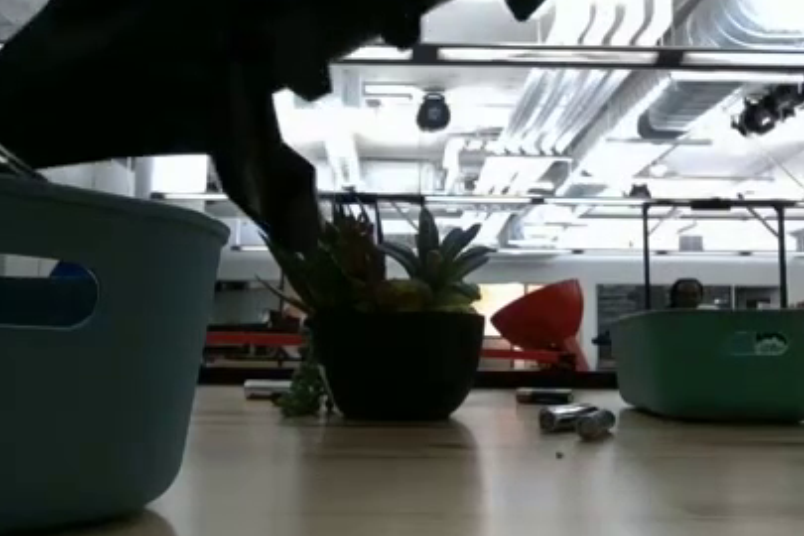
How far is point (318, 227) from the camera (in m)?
0.26
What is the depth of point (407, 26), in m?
0.23
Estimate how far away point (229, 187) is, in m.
0.28
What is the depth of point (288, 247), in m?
0.25
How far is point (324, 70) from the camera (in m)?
0.21
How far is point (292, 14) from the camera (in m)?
0.19
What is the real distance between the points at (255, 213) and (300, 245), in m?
0.03
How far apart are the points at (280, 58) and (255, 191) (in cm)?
6.2
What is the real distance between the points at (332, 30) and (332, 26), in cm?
0.1
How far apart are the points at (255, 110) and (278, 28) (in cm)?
3.2
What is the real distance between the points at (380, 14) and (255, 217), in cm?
9.6
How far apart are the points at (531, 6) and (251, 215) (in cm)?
14.2
